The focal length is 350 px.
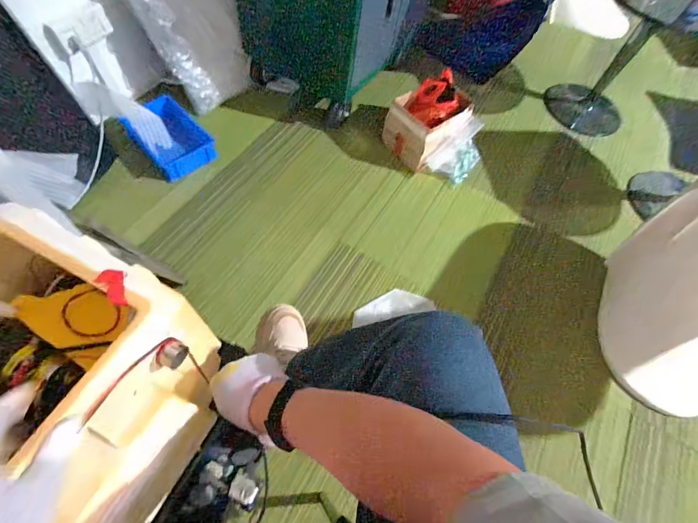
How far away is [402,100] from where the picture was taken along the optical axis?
1252 millimetres

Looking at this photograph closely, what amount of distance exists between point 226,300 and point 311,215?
16.23 inches

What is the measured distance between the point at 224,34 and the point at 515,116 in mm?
1272

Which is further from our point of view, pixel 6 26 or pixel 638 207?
pixel 638 207

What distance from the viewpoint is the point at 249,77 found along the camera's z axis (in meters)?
1.42

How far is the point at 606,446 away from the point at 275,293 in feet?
3.31

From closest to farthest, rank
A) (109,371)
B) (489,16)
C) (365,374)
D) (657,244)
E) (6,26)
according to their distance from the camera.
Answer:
(109,371) → (365,374) → (6,26) → (657,244) → (489,16)

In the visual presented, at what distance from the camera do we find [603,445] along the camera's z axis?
0.97m

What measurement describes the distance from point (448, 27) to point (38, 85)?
4.507 ft

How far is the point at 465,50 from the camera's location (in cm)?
142.0

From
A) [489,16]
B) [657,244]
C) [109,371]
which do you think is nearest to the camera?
[109,371]

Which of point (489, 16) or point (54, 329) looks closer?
point (54, 329)

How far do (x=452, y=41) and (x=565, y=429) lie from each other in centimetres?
139.9

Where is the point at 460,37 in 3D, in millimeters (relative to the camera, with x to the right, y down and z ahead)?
(436, -881, 1391)

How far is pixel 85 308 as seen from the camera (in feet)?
1.74

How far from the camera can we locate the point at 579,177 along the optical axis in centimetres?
146.1

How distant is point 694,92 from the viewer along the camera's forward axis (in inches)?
72.56

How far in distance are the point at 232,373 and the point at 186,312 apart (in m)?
0.10

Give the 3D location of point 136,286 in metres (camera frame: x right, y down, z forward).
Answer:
(-0.250, 0.029, 0.416)

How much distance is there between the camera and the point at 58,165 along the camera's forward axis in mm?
1039

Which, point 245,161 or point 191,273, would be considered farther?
point 245,161

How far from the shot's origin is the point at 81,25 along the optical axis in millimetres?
1076

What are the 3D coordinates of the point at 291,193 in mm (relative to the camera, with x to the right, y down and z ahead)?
(-210, -249, 1293)
